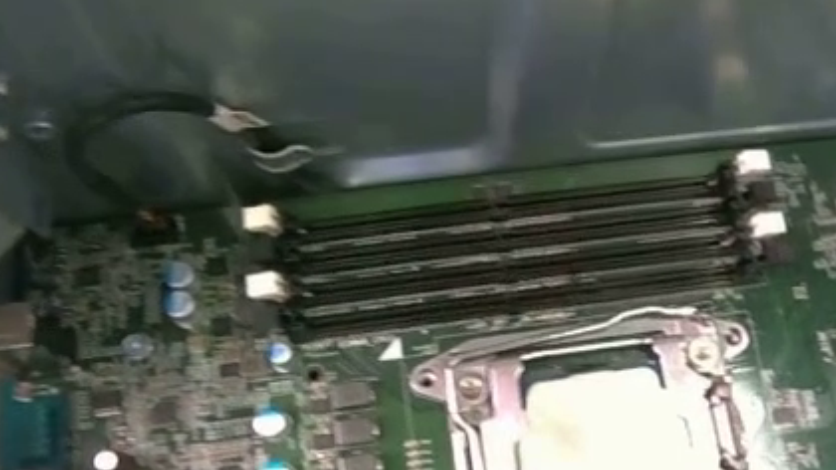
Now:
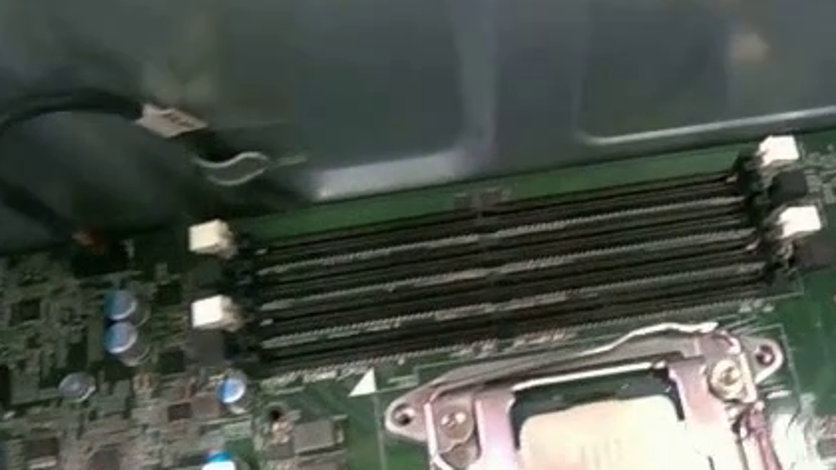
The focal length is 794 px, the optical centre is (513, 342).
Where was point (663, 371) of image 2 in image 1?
[649, 347]
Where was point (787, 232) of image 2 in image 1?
[757, 232]
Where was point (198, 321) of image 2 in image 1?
[252, 293]
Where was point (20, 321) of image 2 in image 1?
[83, 286]
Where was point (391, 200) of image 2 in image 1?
[415, 188]
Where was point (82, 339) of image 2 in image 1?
[140, 304]
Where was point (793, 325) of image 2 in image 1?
[758, 311]
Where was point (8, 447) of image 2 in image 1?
[77, 397]
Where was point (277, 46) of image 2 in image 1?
[340, 63]
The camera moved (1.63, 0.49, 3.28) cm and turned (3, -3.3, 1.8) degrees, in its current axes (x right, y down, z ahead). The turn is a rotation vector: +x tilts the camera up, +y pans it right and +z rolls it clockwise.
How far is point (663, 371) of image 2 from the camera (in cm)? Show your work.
Same point in image 1: (649, 347)
Lens distortion: small
Without the rotation = (649, 347) rotated by (-3, 3.3, -1.8) degrees = (698, 384)
Disparity in x = 698 − 663 = 35 px
Pixels from centre = 698 − 513 = 185 px
Depth = (focal length × move right − pixels from centre × move ahead) / disparity = (794 × 1.63 − 185 × 3.28) / 35 = (1294.22 − 606.8) / 35 = 687.42 / 35 = 19.6 cm
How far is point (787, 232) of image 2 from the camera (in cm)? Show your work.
Same point in image 1: (757, 232)
Lens distortion: small
Without the rotation = (757, 232) rotated by (-3, 3.3, -1.8) degrees = (803, 264)
Disparity in y = 264 − 232 = 32 px
Pixels from centre = 264 − 342 = -78 px
Depth = (focal length × move down − pixels from centre × move ahead) / disparity = (794 × 0.49 − (-78) × 3.28) / 32 = (389.06 − (-255.84)) / 32 = 644.9 / 32 = 20.2 cm
